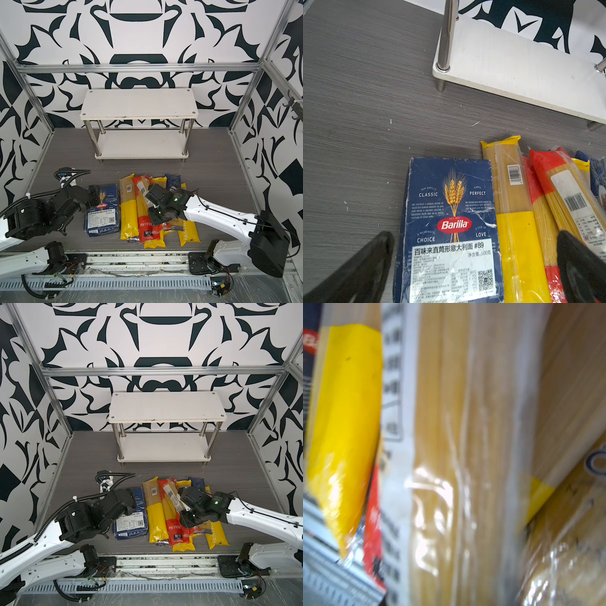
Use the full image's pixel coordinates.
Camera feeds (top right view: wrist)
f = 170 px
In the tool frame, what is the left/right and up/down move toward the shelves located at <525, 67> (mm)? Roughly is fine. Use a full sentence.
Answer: Relative to where the gripper currently aims, the shelves located at <525, 67> lie 142mm right and 59mm up.
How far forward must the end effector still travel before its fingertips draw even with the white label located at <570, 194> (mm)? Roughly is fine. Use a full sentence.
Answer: Ignoring sideways offset, the white label located at <570, 194> is ahead of the fingertips along the gripper's axis by 160mm.
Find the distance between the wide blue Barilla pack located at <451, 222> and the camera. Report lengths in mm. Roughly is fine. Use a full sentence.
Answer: The wide blue Barilla pack located at <451, 222> sits 246mm from the camera.
